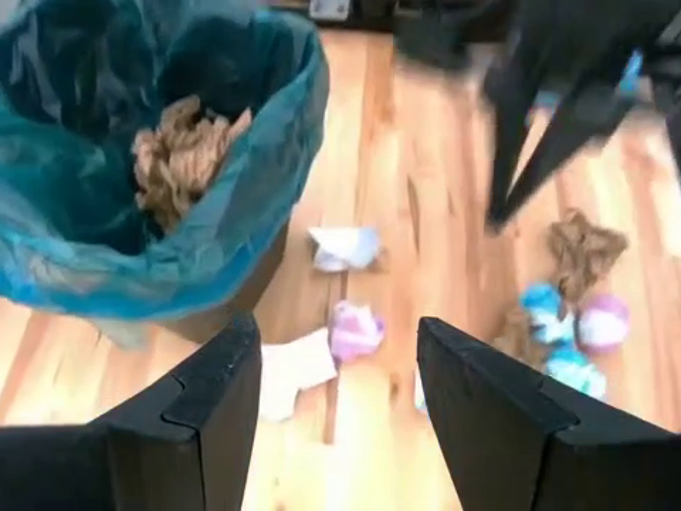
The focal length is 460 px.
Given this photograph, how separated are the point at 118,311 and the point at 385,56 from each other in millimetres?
517

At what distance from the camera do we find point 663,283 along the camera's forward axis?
0.49 meters

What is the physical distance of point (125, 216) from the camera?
31.9 centimetres

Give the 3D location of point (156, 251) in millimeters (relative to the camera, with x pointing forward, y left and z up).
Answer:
(213, 88, 2)

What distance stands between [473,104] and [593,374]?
1.115ft

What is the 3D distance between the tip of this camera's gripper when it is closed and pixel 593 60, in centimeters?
21.7

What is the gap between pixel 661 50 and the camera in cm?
61.9

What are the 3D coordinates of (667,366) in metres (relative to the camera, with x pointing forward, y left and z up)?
(0.451, -0.306, -0.105)

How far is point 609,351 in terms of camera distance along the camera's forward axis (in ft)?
1.49

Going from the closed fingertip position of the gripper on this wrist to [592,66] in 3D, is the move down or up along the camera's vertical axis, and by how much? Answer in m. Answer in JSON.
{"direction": "up", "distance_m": 0.116}

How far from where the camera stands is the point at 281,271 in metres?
0.47

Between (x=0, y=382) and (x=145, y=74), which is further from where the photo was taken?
(x=0, y=382)

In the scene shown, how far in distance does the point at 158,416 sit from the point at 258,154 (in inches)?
7.73

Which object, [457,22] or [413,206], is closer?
[413,206]

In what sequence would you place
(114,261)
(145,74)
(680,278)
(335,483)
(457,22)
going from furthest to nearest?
(457,22) → (680,278) → (335,483) → (145,74) → (114,261)

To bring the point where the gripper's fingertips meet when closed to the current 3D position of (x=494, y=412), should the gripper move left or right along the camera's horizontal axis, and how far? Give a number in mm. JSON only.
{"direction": "right", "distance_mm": 23}

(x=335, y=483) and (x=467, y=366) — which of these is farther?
(x=335, y=483)

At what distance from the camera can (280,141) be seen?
249mm

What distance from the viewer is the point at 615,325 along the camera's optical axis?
1.417 feet

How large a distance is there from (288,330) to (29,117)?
0.27 meters

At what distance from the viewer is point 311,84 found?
0.27 metres

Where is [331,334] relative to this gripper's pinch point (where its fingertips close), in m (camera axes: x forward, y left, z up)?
(0.330, 0.011, -0.055)

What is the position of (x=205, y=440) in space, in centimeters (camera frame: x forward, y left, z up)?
(5.9, 1.8, -2.4)

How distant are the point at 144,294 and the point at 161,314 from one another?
0.01 meters

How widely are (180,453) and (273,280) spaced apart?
0.41 metres

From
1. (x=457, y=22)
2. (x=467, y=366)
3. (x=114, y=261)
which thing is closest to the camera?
(x=467, y=366)

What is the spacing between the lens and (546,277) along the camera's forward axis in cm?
48.5
